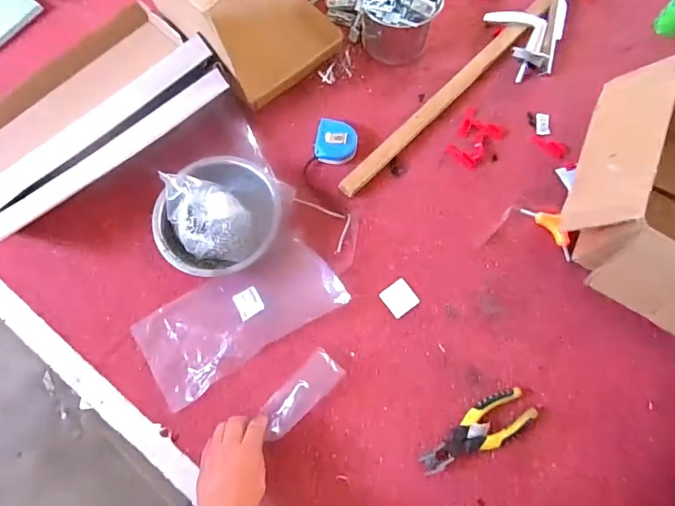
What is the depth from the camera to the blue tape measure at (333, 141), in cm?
71.1
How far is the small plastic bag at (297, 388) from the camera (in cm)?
60.0
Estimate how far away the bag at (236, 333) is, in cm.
62.9
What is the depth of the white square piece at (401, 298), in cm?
64.6
